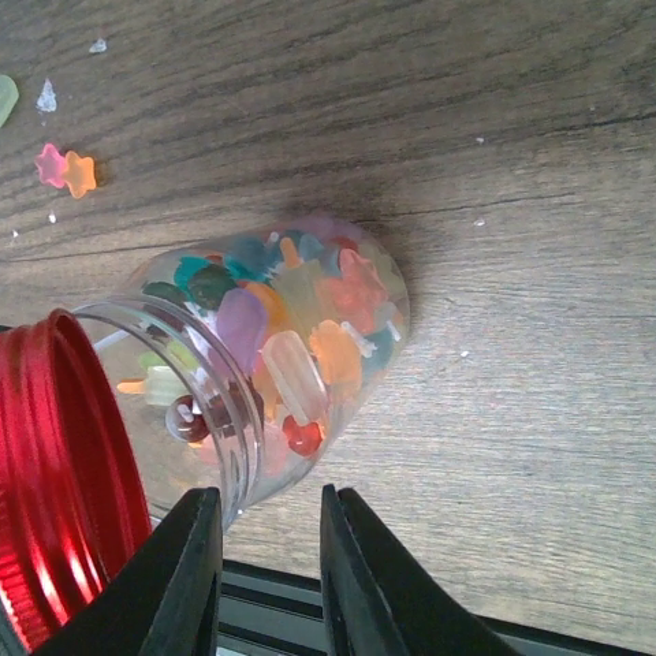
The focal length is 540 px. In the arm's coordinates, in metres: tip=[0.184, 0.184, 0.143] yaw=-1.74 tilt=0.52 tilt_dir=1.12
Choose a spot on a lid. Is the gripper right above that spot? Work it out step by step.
Lid: pixel (62, 513)
Where the gripper would land: (434, 329)
Gap right in the picture ≈ -0.027 m
Gap up in the picture ≈ 0.005 m (measured parallel to the ground, though from here the point appears below the landing spot)
Picture right, in the arm's axes = (cos(yaw), sin(yaw)) = (cos(-1.74), sin(-1.74)) = (-0.168, -0.986)
Picture up, in the arm's axes = (-sin(yaw), cos(yaw)) = (0.986, -0.168)
Move = gap right * picture right + gap up * picture up = -0.027 * (-0.168, -0.986) + 0.005 * (0.986, -0.168) = (0.009, 0.026) m
Target = tip + move = (0.184, 0.184) + (0.009, 0.026) = (0.193, 0.210) m
Length of the move = sqrt(0.009^2 + 0.026^2) = 0.028 m
Lined up (within 0.02 m)? 0.028 >= 0.02, so no
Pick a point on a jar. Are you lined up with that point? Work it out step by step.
Jar: pixel (243, 345)
Where the gripper would land: (434, 329)
Gap right in the picture ≈ -0.028 m
Gap up in the picture ≈ 0.017 m (measured parallel to the ground, though from here the point appears below the landing spot)
Picture right, in the arm's axes = (cos(yaw), sin(yaw)) = (cos(-1.74), sin(-1.74)) = (-0.168, -0.986)
Picture up, in the arm's axes = (-sin(yaw), cos(yaw)) = (0.986, -0.168)
Move = gap right * picture right + gap up * picture up = -0.028 * (-0.168, -0.986) + 0.017 * (0.986, -0.168) = (0.021, 0.025) m
Target = tip + move = (0.184, 0.184) + (0.021, 0.025) = (0.205, 0.209) m
Length of the move = sqrt(0.021^2 + 0.025^2) = 0.033 m
Lined up (within 0.02 m)? 0.033 >= 0.02, so no
